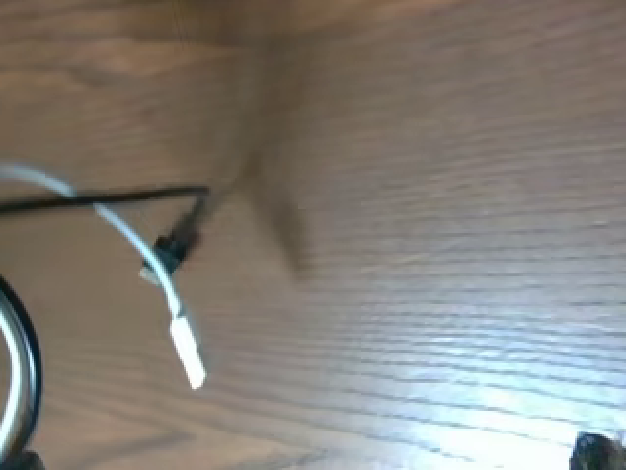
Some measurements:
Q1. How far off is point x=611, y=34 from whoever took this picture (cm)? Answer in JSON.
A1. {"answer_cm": 21.1}

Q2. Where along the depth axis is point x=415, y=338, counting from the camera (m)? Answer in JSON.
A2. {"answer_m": 0.258}

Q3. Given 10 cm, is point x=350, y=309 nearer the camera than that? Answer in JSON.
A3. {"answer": false}

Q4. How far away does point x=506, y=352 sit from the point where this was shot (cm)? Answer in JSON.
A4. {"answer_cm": 24.1}

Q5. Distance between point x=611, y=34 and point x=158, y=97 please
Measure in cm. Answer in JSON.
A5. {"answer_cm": 19.1}

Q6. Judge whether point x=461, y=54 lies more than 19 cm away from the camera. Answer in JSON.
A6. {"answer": true}

